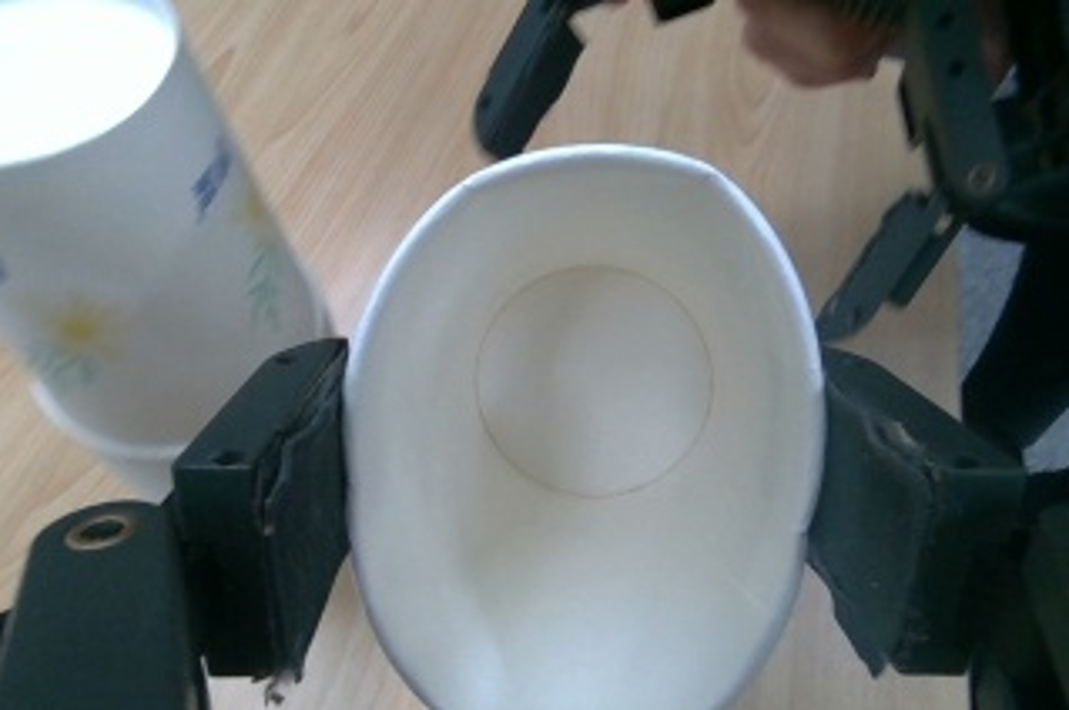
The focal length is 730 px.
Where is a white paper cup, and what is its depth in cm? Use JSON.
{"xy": [584, 403], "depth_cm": 11.9}
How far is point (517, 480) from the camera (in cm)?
12.1
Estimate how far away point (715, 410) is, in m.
0.113
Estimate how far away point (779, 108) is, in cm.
38.3
